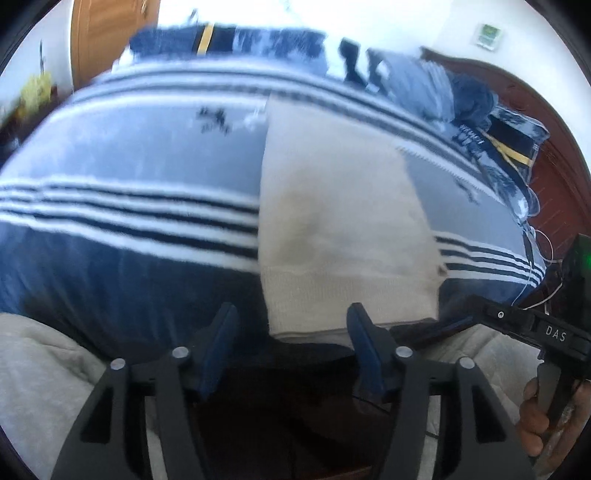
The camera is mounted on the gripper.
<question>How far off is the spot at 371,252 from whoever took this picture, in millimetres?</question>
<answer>I'd estimate 227 mm.</answer>
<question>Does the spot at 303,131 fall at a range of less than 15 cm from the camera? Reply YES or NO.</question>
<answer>NO</answer>
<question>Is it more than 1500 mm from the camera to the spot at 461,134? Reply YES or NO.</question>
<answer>NO</answer>
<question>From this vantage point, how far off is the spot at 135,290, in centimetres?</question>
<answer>Close to 16.2 cm.</answer>
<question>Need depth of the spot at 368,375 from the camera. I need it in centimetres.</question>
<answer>Somewhere near 7.3 cm.</answer>
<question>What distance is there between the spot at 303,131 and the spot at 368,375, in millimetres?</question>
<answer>I get 281 mm.</answer>
